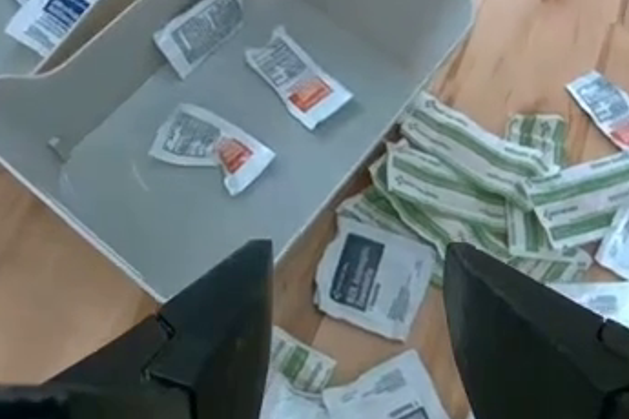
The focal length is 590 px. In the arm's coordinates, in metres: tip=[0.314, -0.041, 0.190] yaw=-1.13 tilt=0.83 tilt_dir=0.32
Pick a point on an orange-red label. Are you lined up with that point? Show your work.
Orange-red label: pixel (310, 93)
Spot straight below the gripper: (278, 396)
Error right in the picture ≈ 0.013 m
Error up in the picture ≈ 0.155 m
Picture right, in the arm's axes = (cos(yaw), sin(yaw)) = (cos(-1.13), sin(-1.13)) = (0.427, -0.904)
Picture up, in the arm's axes = (-sin(yaw), cos(yaw)) = (0.904, 0.427)
Move = error right * picture right + error up * picture up = 0.013 * (0.427, -0.904) + 0.155 * (0.904, 0.427) = (0.146, 0.054) m
New position = tip + move = (0.314, -0.041) + (0.146, 0.054) = (0.460, 0.013) m
Length of the move = sqrt(0.146^2 + 0.054^2) = 0.156 m
Lined up (within 0.02 m)? 0.156 >= 0.02, so no
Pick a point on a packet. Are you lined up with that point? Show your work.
Packet: pixel (201, 141)
Spot straight below the gripper: (278, 396)
Error right in the picture ≈ -0.044 m
Error up in the picture ≈ 0.125 m
Picture right, in the arm's axes = (cos(yaw), sin(yaw)) = (cos(-1.13), sin(-1.13)) = (0.427, -0.904)
Picture up, in the arm's axes = (-sin(yaw), cos(yaw)) = (0.904, 0.427)
Move = error right * picture right + error up * picture up = -0.044 * (0.427, -0.904) + 0.125 * (0.904, 0.427) = (0.094, 0.093) m
New position = tip + move = (0.314, -0.041) + (0.094, 0.093) = (0.408, 0.052) m
Length of the move = sqrt(0.094^2 + 0.093^2) = 0.132 m
Lined up (within 0.02 m)? 0.132 >= 0.02, so no
